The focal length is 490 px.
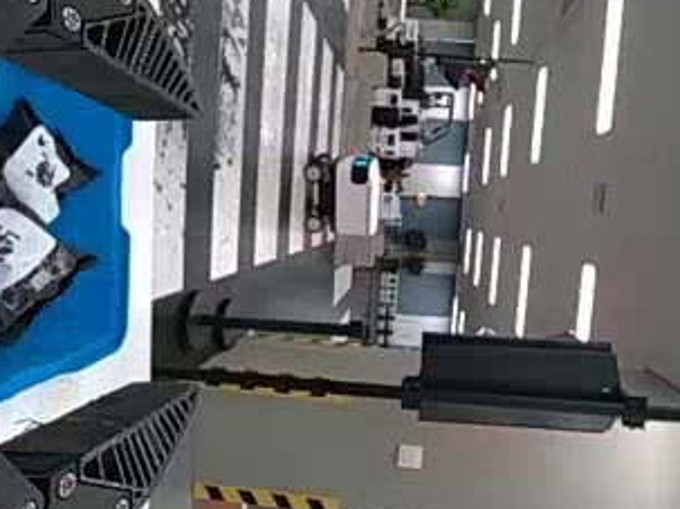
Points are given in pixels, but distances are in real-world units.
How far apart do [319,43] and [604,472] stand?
170.20 inches

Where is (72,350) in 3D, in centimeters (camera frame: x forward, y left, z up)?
(44.9, 23.7, -8.6)

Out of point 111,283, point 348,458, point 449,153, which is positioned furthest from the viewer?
point 449,153

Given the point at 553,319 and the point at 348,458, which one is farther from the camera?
the point at 553,319

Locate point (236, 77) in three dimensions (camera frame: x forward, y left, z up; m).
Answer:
(2.871, 0.596, 1.036)

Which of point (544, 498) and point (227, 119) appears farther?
point (227, 119)

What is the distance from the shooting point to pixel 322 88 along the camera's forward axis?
5071 millimetres

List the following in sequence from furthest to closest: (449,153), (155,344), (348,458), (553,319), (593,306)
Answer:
1. (449,153)
2. (553,319)
3. (593,306)
4. (348,458)
5. (155,344)

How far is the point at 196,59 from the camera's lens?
237.0cm

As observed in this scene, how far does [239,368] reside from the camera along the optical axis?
8.827 feet

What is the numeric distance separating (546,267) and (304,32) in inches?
145.09

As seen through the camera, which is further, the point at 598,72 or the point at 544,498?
the point at 598,72

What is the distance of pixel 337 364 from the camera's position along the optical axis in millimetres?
2814

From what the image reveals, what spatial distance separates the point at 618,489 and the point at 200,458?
85.40 inches

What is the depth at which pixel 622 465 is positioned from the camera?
7.622 ft

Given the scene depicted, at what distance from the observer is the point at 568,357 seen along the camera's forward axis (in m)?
1.713

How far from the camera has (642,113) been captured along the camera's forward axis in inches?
135.17

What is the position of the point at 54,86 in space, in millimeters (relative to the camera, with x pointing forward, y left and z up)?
(470, 265, 158)

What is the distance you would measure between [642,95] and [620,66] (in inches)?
23.96

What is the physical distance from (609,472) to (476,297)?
761.4 cm

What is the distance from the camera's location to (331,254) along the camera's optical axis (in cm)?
649.1

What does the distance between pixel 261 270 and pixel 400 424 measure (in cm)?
164.3

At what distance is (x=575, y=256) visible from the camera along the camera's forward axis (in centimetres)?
459.9
